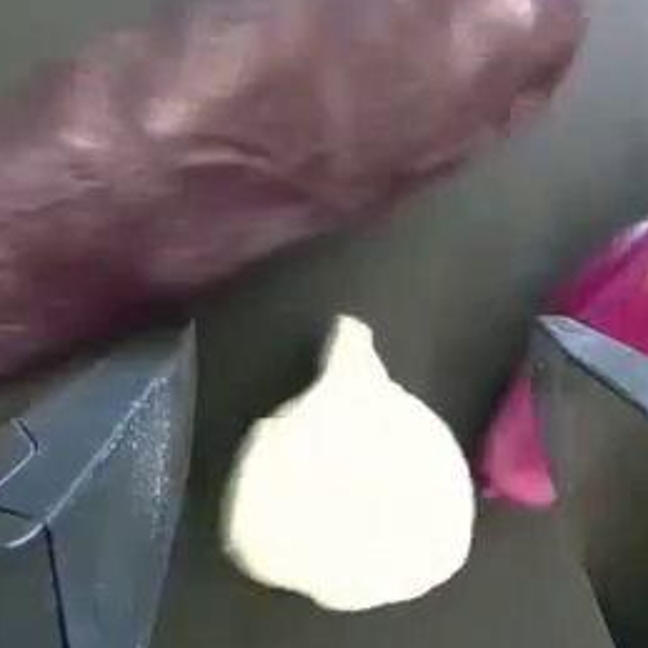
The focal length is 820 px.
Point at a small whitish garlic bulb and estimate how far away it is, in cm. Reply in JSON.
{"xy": [349, 491], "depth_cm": 11.3}
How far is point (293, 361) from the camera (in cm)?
12.6
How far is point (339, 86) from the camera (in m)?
0.10
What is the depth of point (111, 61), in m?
0.10
